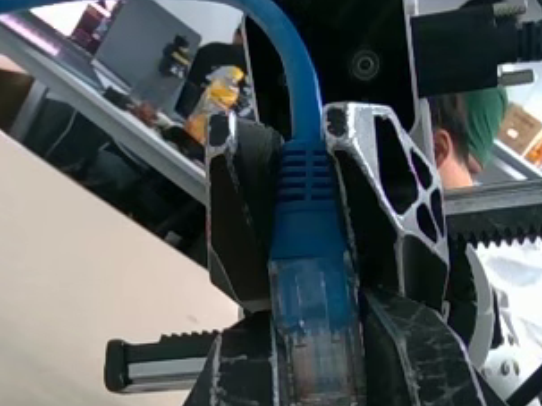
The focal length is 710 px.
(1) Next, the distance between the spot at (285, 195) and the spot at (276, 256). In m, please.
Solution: 0.009 m
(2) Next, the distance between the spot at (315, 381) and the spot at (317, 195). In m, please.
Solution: 0.025 m
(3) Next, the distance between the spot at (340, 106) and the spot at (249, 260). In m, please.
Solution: 0.025 m
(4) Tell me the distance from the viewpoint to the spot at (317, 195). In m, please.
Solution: 0.097 m
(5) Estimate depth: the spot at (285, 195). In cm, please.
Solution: 9.8 cm
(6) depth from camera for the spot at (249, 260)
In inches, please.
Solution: 3.7 in
